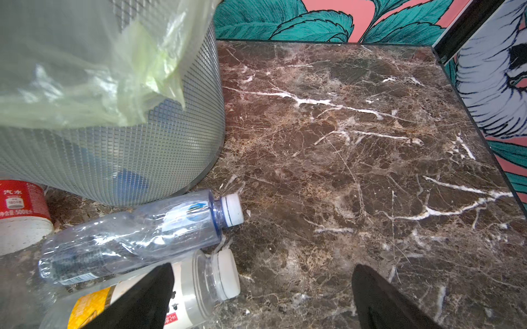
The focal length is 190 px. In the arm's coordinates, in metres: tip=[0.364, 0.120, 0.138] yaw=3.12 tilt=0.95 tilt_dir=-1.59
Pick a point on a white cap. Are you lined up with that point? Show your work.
White cap: pixel (231, 204)
Going straight down, the gripper lands at: (259, 275)
Gap right in the image: about -0.028 m
Gap up in the image: about 0.060 m
Image right, in the arm's axes = (cos(yaw), sin(yaw)) = (cos(3.12), sin(3.12)) = (-1.000, 0.022)
Image up, in the arm's axes = (-sin(yaw), cos(yaw)) = (-0.022, -1.000)
Move = gap right * image right + gap up * image up = -0.028 * (-1.000, 0.022) + 0.060 * (-0.022, -1.000) = (0.027, -0.061) m
Goal = tip + move = (0.364, 0.120) + (0.027, -0.061) = (0.391, 0.059) m
Length of the move = sqrt(0.027^2 + (-0.061)^2) = 0.067 m
Lined up (within 0.02 m)? 0.067 >= 0.02, so no
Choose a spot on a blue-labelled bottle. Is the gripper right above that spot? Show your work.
Blue-labelled bottle: pixel (123, 241)
Going straight down, the gripper lands at: (259, 275)
Gap right in the image: about -0.124 m
Gap up in the image: about 0.025 m
Image right, in the arm's axes = (cos(yaw), sin(yaw)) = (cos(3.12), sin(3.12)) = (-1.000, 0.022)
Image up, in the arm's axes = (-sin(yaw), cos(yaw)) = (-0.022, -1.000)
Move = gap right * image right + gap up * image up = -0.124 * (-1.000, 0.022) + 0.025 * (-0.022, -1.000) = (0.123, -0.028) m
Goal = tip + move = (0.364, 0.120) + (0.123, -0.028) = (0.487, 0.092) m
Length of the move = sqrt(0.123^2 + (-0.028)^2) = 0.126 m
Lined up (within 0.02 m)? 0.126 >= 0.02, so no
